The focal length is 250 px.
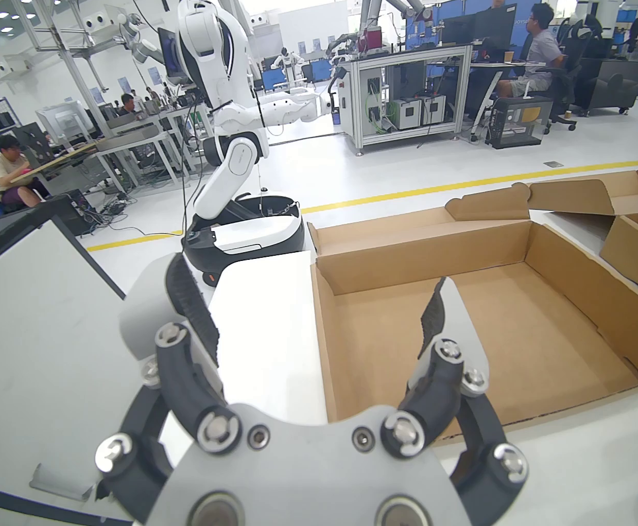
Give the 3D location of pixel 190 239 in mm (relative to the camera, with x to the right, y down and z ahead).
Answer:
(-720, -134, 1342)

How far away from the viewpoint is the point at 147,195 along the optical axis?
3063mm

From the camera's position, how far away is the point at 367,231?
558 mm

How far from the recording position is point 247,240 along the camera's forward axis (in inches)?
51.63

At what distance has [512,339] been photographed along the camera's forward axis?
27.7 cm

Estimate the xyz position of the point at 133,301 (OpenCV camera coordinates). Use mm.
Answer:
(-64, 13, 81)

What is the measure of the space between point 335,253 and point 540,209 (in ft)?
1.432

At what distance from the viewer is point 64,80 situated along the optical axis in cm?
323.8

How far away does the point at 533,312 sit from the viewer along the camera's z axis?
0.981 ft

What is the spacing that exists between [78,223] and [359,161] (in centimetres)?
319.0

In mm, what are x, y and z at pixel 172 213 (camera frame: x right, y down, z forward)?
(-1546, -521, 2518)

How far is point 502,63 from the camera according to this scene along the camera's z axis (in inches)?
90.43

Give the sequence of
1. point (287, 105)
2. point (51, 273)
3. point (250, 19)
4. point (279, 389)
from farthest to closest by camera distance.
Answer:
point (250, 19), point (287, 105), point (51, 273), point (279, 389)

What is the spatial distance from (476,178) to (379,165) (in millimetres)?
906

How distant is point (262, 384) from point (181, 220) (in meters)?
2.509

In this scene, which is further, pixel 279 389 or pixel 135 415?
pixel 279 389

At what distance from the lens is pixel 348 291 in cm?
37.1

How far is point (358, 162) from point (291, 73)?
8.856ft

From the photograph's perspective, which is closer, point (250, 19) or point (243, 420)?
point (243, 420)

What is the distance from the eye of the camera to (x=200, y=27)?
77.8 cm

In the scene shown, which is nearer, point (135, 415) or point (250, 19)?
point (135, 415)

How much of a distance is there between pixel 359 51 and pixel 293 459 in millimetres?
3585

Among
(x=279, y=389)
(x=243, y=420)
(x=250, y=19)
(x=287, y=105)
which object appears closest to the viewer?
(x=243, y=420)
